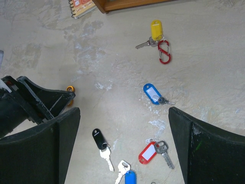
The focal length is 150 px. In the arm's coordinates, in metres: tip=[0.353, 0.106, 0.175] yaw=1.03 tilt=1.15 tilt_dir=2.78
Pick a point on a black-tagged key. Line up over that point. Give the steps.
Black-tagged key: at (99, 139)
Where the gripper would land: (155, 119)
Gap right in the image: about -0.123 m
Gap up in the image: about -0.041 m
Image right, in the arm's axes = (cos(yaw), sin(yaw)) = (cos(1.03), sin(1.03)) = (0.515, 0.857)
Image up, in the arm's axes = (-sin(yaw), cos(yaw)) = (-0.857, 0.515)
Move = gap right * image right + gap up * image up = -0.123 * (0.515, 0.857) + (-0.041) * (-0.857, 0.515) = (-0.028, -0.127) m
New position = tip + move = (0.353, 0.106) + (-0.028, -0.127) = (0.325, -0.021) m
Length of the move = sqrt((-0.028)^2 + (-0.127)^2) = 0.130 m
Already lined up (within 0.02 m)? 0.130 >= 0.02, so no
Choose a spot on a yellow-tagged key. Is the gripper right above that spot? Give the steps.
Yellow-tagged key: at (156, 30)
Where the gripper would land: (155, 119)
Gap right in the image: about 0.014 m
Gap up in the image: about 0.186 m
Image right, in the arm's axes = (cos(yaw), sin(yaw)) = (cos(1.03), sin(1.03)) = (0.515, 0.857)
Image up, in the arm's axes = (-sin(yaw), cos(yaw)) = (-0.857, 0.515)
Move = gap right * image right + gap up * image up = 0.014 * (0.515, 0.857) + 0.186 * (-0.857, 0.515) = (-0.152, 0.108) m
New position = tip + move = (0.353, 0.106) + (-0.152, 0.108) = (0.201, 0.214) m
Length of the move = sqrt((-0.152)^2 + 0.108^2) = 0.186 m
Lined up (within 0.02 m)? 0.186 >= 0.02, so no
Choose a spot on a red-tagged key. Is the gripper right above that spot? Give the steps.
Red-tagged key: at (148, 153)
Where the gripper would land: (155, 119)
Gap right in the image: about -0.016 m
Gap up in the image: about -0.063 m
Image right, in the arm's axes = (cos(yaw), sin(yaw)) = (cos(1.03), sin(1.03)) = (0.515, 0.857)
Image up, in the arm's axes = (-sin(yaw), cos(yaw)) = (-0.857, 0.515)
Move = gap right * image right + gap up * image up = -0.016 * (0.515, 0.857) + (-0.063) * (-0.857, 0.515) = (0.046, -0.046) m
New position = tip + move = (0.353, 0.106) + (0.046, -0.046) = (0.399, 0.060) m
Length of the move = sqrt(0.046^2 + (-0.046)^2) = 0.065 m
Lined up (within 0.02 m)? 0.065 >= 0.02, so no
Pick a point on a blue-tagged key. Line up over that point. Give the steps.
Blue-tagged key: at (153, 94)
Where the gripper would land: (155, 119)
Gap right in the image: about 0.000 m
Gap up in the image: about 0.048 m
Image right, in the arm's axes = (cos(yaw), sin(yaw)) = (cos(1.03), sin(1.03)) = (0.515, 0.857)
Image up, in the arm's axes = (-sin(yaw), cos(yaw)) = (-0.857, 0.515)
Move = gap right * image right + gap up * image up = 0.000 * (0.515, 0.857) + 0.048 * (-0.857, 0.515) = (-0.041, 0.025) m
New position = tip + move = (0.353, 0.106) + (-0.041, 0.025) = (0.312, 0.131) m
Length of the move = sqrt((-0.041)^2 + 0.025^2) = 0.048 m
Already lined up (within 0.02 m)? 0.048 >= 0.02, so no
